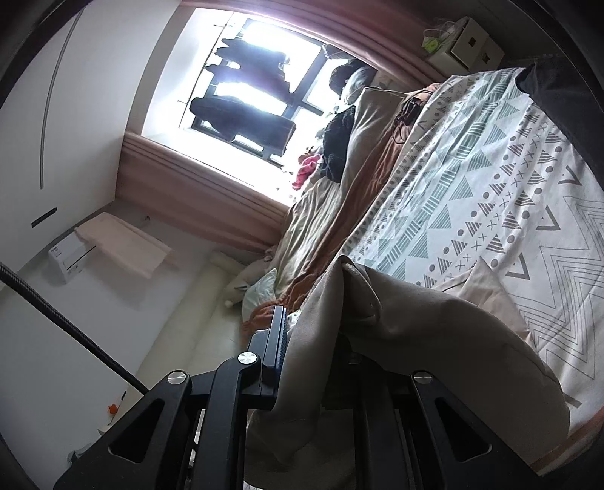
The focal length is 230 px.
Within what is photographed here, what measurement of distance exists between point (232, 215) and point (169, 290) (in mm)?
816

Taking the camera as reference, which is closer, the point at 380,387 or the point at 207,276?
the point at 380,387

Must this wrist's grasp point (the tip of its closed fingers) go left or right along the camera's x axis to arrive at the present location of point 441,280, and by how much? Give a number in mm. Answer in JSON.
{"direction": "right", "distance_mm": 260}

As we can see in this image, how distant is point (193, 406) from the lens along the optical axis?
0.06 meters

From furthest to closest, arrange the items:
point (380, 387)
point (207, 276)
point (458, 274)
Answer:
point (207, 276), point (458, 274), point (380, 387)

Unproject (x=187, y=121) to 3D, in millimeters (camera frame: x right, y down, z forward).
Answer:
(-1278, -1567, 2268)

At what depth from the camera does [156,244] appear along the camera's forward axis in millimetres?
1747

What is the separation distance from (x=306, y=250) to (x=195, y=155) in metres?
1.35

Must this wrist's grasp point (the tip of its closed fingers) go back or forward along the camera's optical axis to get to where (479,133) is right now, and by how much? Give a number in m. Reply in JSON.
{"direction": "forward", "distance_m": 0.276}

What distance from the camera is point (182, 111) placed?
2.10 meters

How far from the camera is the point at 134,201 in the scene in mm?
1940

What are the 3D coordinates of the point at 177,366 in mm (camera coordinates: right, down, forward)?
(-720, 657, 1212)

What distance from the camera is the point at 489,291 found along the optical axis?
270mm

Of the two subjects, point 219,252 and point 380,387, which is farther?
point 219,252

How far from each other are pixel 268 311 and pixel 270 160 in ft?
6.31

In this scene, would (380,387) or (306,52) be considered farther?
(306,52)

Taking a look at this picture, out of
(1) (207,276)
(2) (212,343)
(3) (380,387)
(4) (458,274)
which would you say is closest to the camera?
(3) (380,387)

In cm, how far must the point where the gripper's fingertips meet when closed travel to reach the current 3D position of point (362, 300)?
4.2

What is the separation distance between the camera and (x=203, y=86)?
2029mm

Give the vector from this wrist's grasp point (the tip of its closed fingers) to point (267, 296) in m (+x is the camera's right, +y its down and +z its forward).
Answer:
(-0.179, 0.197, 1.273)

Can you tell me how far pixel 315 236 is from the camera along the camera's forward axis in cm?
129.1

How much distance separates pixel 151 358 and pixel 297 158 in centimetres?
221.8

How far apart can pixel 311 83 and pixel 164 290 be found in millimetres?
2443

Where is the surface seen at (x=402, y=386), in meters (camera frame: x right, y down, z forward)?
(0.036, 0.045, 0.070)

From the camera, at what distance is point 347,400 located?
0.07 meters

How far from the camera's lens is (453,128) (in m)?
0.52

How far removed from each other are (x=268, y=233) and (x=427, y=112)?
1.56m
